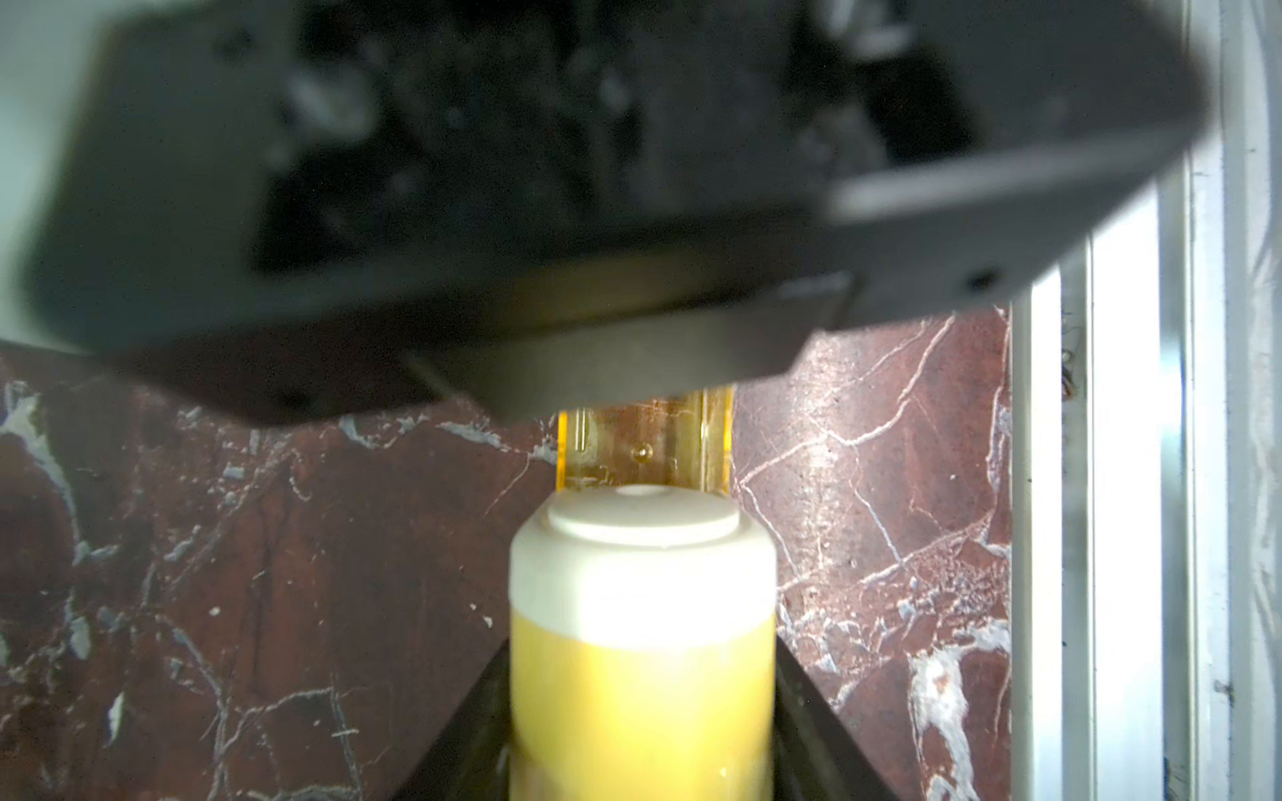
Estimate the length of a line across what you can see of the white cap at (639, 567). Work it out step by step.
True size ≈ 4.2 cm
Edges: (510, 567), (775, 567)
Size in pixels = 775 − 510 = 265 px
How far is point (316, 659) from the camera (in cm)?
15.0
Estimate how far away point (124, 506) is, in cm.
15.3
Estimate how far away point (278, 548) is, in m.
0.151
